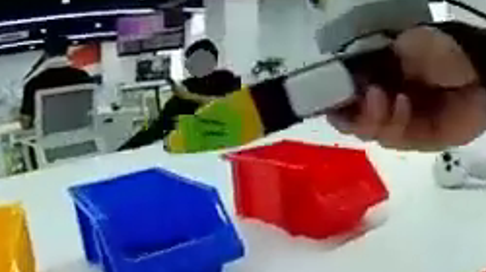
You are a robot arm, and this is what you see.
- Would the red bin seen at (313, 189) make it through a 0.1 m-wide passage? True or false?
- false
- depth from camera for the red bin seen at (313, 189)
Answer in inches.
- around 16.6 in
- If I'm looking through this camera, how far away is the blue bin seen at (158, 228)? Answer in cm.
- around 44.3 cm
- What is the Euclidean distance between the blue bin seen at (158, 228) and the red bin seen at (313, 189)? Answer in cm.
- around 18.3 cm
